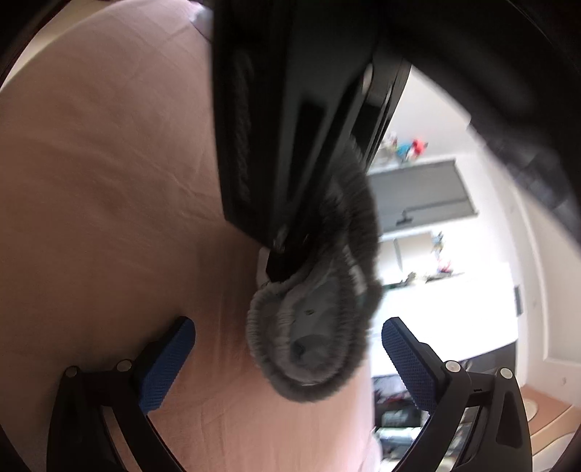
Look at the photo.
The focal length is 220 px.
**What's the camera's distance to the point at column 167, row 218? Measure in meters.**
Looks like 0.096 m.

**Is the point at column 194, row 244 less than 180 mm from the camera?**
Yes

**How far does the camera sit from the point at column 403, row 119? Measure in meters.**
1.892 m.

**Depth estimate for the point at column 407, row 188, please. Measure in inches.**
Looks like 92.8 in.

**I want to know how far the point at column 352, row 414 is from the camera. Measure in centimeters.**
The point at column 352, row 414 sits about 40.4 cm away.

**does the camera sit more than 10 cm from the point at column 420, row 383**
No

